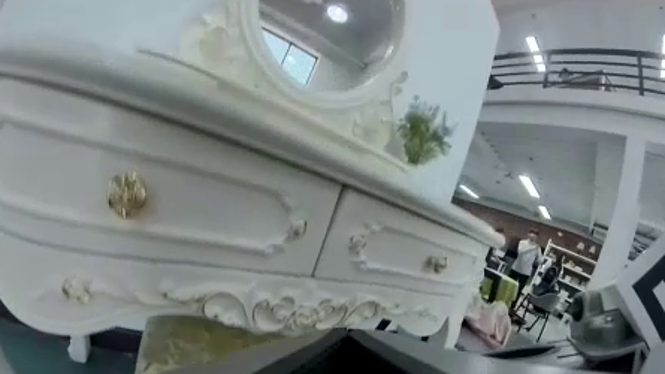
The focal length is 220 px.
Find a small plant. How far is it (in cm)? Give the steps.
Pixel: (423, 130)
Edge pixels: (410, 103), (436, 158)
Apparent size = sqrt((436 - 410)**2 + (158 - 103)**2) = 61 px
True size ~ 19.7 cm
Distance from the camera = focal length * true size / apparent size = 220 * 19.7 / 61 = 71.0 cm
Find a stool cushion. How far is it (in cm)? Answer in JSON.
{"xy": [192, 344], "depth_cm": 29.8}
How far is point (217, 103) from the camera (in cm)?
15.0
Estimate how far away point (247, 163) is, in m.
0.194
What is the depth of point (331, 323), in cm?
30.6
